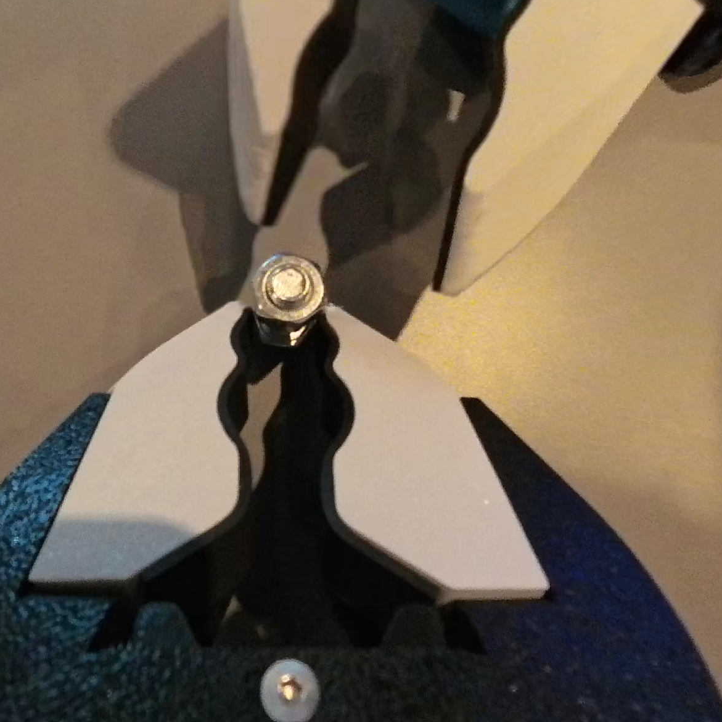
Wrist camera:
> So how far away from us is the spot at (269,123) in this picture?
It's 9.6 centimetres away.
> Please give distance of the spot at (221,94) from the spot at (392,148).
I'd say 6.0 centimetres.
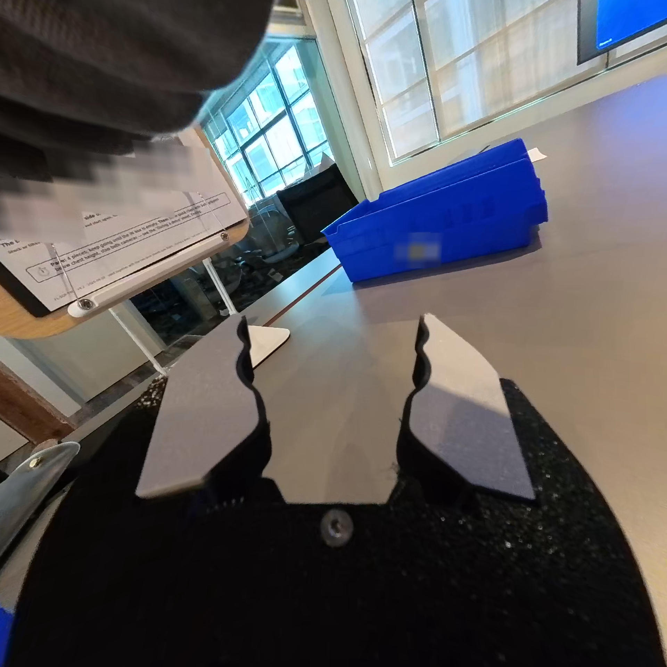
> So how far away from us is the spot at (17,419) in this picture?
It's 170.3 centimetres away.
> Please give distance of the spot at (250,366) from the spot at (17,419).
I'd say 253.2 centimetres.
